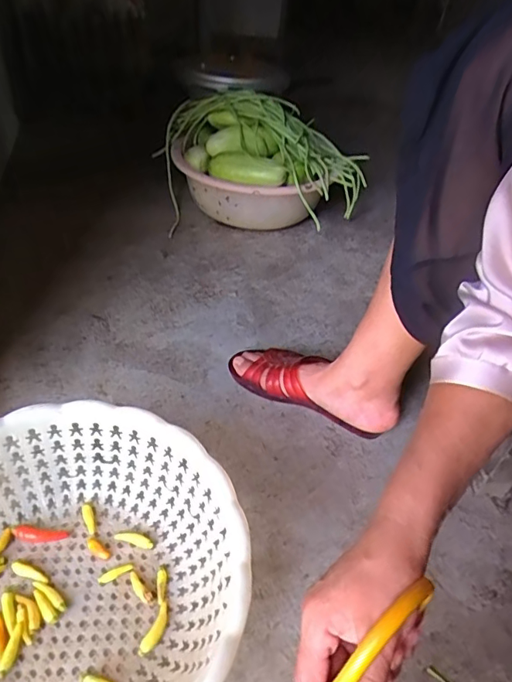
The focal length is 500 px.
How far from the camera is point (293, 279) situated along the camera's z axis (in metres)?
0.996

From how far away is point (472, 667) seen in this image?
49.2 centimetres

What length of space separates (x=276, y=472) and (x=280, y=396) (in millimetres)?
120

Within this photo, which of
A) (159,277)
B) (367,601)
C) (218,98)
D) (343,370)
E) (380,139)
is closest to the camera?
(367,601)

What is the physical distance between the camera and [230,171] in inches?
40.44

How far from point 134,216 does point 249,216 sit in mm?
405

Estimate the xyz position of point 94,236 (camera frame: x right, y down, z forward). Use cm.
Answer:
(-39.8, -25.9, 122.5)

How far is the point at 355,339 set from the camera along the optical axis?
0.631 m

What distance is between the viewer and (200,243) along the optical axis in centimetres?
108.7

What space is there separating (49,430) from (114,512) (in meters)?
0.121

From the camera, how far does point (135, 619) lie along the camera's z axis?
0.491 metres

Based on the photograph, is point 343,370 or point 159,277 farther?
point 159,277

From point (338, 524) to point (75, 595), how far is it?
298 millimetres

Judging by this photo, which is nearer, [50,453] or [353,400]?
[50,453]

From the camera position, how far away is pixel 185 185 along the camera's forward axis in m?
1.247

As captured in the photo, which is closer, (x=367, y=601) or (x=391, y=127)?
(x=367, y=601)

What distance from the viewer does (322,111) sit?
163.2 centimetres

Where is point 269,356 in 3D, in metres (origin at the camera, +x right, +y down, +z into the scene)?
(0.020, 0.024, 0.744)

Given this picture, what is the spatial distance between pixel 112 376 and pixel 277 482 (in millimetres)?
291

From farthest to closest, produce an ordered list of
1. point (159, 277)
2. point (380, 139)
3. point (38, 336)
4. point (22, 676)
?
point (380, 139)
point (159, 277)
point (38, 336)
point (22, 676)

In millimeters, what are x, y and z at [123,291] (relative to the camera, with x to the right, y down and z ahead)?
(-243, -90, 907)

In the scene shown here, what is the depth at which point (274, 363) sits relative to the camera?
72.3cm

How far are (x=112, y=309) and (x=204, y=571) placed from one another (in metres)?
0.499
